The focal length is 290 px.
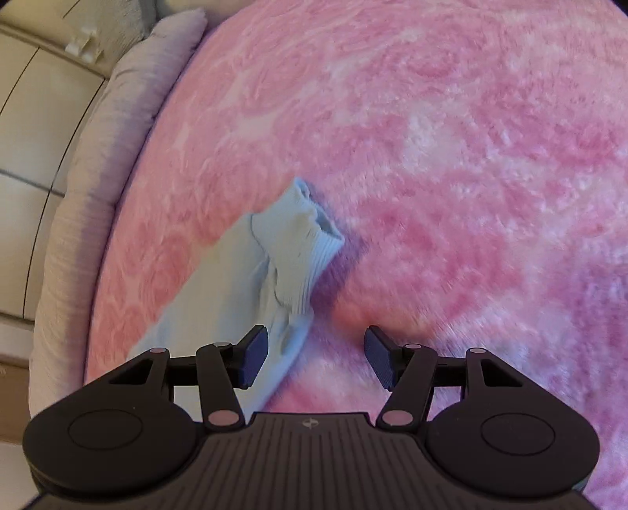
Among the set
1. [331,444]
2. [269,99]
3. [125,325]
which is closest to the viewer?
[331,444]

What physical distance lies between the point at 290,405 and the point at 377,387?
0.07 metres

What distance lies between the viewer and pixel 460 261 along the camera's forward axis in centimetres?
13.7

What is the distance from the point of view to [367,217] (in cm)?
17.8

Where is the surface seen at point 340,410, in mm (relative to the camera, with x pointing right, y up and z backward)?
(19, -88, -161)

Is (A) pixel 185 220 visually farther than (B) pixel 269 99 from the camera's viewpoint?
Yes

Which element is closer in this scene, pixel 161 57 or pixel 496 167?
pixel 496 167

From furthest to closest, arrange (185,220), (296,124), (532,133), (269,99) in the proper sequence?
(185,220) → (269,99) → (296,124) → (532,133)

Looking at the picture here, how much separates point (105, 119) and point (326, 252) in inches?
26.10

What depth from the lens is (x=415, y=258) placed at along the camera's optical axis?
154mm

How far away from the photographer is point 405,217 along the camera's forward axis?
0.16 m

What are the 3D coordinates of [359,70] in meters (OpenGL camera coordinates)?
(0.044, 0.172, -0.210)

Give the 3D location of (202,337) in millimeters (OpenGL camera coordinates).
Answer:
(-77, -52, -196)

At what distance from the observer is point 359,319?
168 millimetres

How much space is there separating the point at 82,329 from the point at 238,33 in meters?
0.73

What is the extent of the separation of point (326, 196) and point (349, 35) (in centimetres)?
19.3

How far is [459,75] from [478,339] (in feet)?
0.57

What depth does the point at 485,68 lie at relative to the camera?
13.8cm

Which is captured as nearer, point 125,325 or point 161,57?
point 125,325

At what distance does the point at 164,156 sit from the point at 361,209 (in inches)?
16.02

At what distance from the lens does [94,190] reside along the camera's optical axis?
49.5 cm

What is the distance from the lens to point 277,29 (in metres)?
0.32

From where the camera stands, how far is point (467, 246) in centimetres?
13.6
